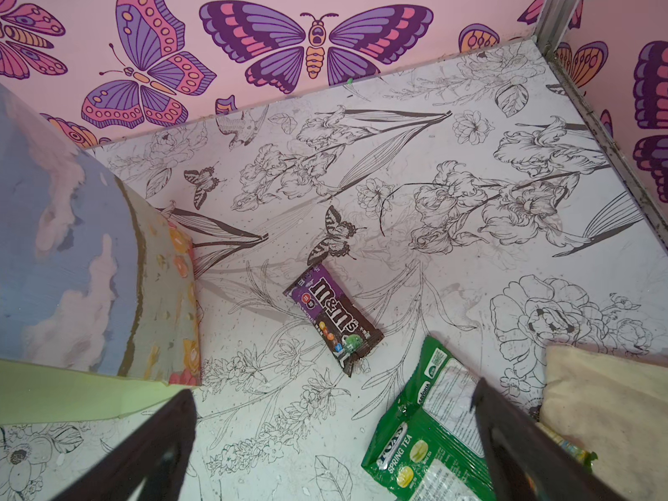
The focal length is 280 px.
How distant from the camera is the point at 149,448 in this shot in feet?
0.24

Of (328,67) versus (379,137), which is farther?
(328,67)

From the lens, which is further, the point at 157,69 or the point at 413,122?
the point at 157,69

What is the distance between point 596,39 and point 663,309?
1.248 feet

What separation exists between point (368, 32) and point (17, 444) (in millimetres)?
757

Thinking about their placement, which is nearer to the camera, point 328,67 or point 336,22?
point 336,22

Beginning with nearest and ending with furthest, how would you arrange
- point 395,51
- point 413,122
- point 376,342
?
1. point 376,342
2. point 413,122
3. point 395,51

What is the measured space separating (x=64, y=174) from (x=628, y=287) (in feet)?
1.74

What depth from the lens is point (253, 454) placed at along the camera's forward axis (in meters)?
0.31

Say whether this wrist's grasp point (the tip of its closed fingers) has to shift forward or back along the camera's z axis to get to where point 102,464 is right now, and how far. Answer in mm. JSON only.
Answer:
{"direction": "back", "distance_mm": 30}

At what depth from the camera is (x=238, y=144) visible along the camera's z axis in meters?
0.51

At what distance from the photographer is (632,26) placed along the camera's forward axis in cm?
36.1

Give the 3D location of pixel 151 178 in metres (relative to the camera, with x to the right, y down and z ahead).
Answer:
(-0.340, -0.125, 0.522)

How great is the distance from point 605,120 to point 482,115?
185 millimetres

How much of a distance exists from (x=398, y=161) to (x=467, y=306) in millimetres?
218

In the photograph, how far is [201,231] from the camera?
44.6 centimetres

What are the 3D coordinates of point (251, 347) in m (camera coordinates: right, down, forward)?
(-0.104, 0.112, 0.355)

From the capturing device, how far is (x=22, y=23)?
0.44 meters

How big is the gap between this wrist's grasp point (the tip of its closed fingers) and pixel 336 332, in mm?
227

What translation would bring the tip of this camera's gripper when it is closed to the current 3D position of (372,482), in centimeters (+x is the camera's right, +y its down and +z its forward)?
(3.6, 16.0, 18.1)

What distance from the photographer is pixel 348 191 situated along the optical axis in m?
0.42

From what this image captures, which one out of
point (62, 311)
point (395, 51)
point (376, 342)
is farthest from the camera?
point (395, 51)

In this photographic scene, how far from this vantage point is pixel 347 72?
0.54 m

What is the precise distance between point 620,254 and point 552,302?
92 mm

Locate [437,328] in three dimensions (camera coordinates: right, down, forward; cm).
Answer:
(11.7, 8.2, 32.0)

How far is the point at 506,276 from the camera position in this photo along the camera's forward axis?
12.87 inches

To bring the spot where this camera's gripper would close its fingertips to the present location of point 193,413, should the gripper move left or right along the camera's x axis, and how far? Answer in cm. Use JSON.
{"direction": "left", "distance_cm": 4.8}
